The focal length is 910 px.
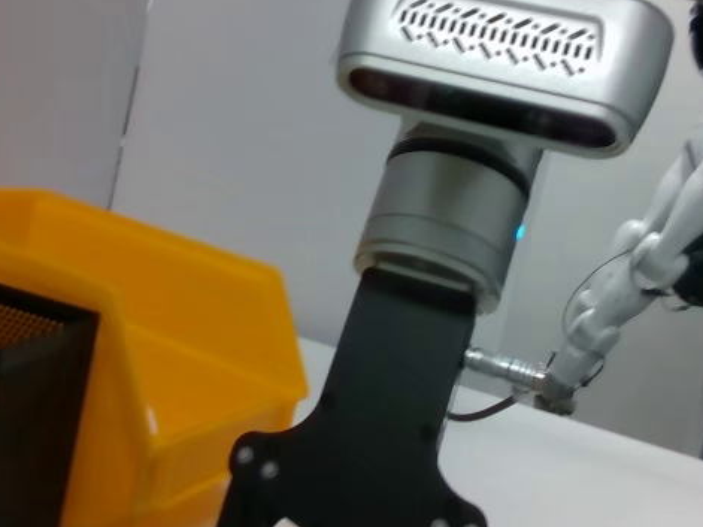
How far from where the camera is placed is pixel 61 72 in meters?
0.73

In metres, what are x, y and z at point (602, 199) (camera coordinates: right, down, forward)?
(0.681, -0.175, 2.492)

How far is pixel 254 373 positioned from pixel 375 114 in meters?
0.40

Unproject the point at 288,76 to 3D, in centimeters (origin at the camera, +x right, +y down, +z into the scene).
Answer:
(-5.8, -17.4, 84.0)

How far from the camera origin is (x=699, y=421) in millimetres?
2005

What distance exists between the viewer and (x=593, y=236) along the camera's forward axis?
2.51 meters

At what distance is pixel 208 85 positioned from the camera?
2.792 feet

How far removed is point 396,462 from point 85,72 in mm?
582

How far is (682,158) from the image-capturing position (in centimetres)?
205.1

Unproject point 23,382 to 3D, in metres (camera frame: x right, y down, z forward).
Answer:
(-0.118, 0.043, 0.328)

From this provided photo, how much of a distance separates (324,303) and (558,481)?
30.6 centimetres

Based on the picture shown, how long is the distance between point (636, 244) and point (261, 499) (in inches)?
72.07

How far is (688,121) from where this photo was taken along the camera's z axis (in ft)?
7.97

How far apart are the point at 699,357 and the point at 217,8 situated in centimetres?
201.9

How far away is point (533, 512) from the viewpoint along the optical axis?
56.8 centimetres

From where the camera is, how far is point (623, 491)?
2.118 feet

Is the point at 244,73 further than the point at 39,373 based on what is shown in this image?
Yes

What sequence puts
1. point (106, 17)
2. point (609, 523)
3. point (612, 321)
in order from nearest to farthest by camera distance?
point (609, 523) → point (106, 17) → point (612, 321)

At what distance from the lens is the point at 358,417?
29.6 cm

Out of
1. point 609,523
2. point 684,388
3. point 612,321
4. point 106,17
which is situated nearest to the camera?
point 609,523

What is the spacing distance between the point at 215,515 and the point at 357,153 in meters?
0.45

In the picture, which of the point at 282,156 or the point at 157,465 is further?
the point at 282,156

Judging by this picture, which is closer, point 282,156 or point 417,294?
point 417,294
